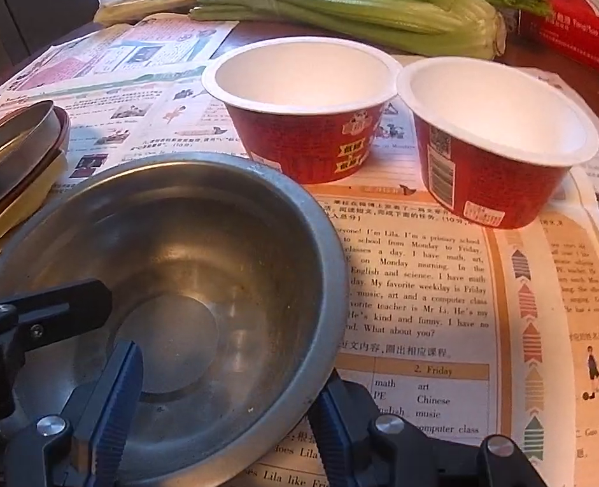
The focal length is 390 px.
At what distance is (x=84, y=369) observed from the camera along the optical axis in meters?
0.14

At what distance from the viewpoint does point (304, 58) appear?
0.23 meters

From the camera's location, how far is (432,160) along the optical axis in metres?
0.18

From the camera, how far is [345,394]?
94 mm

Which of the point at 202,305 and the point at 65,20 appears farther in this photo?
the point at 65,20

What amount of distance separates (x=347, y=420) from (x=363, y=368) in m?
0.06

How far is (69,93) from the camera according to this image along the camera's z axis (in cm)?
34.6

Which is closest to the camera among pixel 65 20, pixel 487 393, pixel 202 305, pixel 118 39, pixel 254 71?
pixel 487 393

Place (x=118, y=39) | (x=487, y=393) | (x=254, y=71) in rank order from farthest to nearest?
(x=118, y=39)
(x=254, y=71)
(x=487, y=393)

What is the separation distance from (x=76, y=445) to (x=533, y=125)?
24.8cm

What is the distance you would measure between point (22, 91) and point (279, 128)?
1.369 ft

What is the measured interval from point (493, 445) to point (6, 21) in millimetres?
1142

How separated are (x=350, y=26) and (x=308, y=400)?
362mm

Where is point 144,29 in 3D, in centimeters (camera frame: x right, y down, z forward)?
(-19.8, -29.8, 44.8)

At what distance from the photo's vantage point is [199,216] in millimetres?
166

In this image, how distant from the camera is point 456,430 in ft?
0.40

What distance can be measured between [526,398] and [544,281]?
0.189 ft

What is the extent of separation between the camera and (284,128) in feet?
0.57

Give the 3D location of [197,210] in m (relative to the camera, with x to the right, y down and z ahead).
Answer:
(-0.044, -0.015, 0.166)

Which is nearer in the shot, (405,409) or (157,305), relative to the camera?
(405,409)

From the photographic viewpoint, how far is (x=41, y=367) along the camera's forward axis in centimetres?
12.4

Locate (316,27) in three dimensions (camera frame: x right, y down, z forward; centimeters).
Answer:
(2.9, -23.9, 39.0)

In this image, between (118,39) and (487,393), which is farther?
(118,39)
